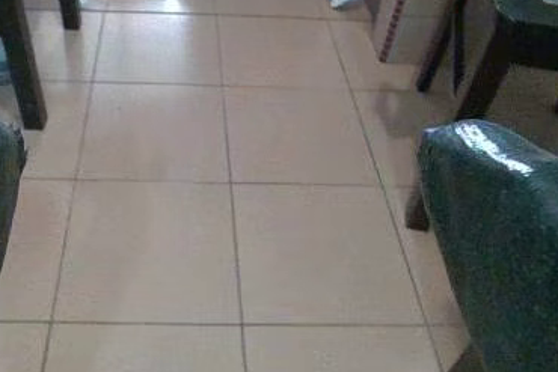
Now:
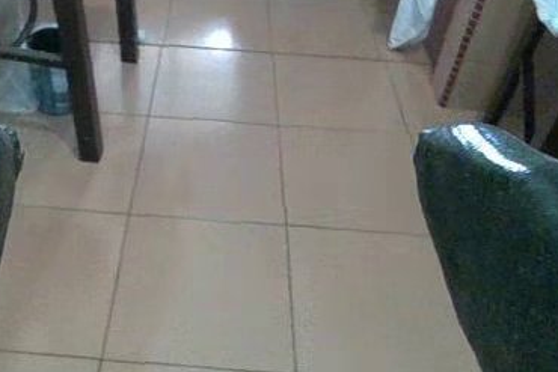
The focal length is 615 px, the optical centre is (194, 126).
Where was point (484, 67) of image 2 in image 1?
[420, 21]
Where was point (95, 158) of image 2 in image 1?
[39, 126]
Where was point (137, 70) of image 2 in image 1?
[80, 36]
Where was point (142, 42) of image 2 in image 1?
[84, 8]
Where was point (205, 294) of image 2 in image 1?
[153, 253]
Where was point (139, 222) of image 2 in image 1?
[86, 187]
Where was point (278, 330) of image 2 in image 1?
[225, 284]
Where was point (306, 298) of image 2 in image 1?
[252, 252]
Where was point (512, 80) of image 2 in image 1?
[445, 33]
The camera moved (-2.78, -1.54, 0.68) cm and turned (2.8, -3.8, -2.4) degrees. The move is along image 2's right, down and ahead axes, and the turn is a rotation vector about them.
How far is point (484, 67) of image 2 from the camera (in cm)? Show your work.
Match in image 1: (420, 21)
Lens distortion: small
Corrected for the turn = (420, 21) rotated by (-2.8, 3.8, 2.4) degrees = (469, 60)
Parallax in x = 469 - 484 = -15 px
Pixels from centre = 469 - 194 = 275 px
Depth = (focal length * move right - pixels from centre * move ahead) / parallax = (615 * (-2.78) - 275 * 0.68) / (-15) = (-1709.7 - 187) / (-15) = -1896.7 / (-15) = 126.4 cm
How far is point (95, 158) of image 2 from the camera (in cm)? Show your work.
Match in image 1: (39, 126)
Lens distortion: small
Corrected for the turn = (39, 126) rotated by (-2.8, 3.8, 2.4) degrees = (81, 150)
Parallax in x = 81 - 95 = -14 px
Pixels from centre = 81 - 194 = -113 px
Depth = (focal length * move right - pixels from centre * move ahead) / parallax = (615 * (-2.78) - (-113) * 0.68) / (-14) = (-1709.7 - (-76.84)) / (-14) = -1632.86 / (-14) = 116.6 cm
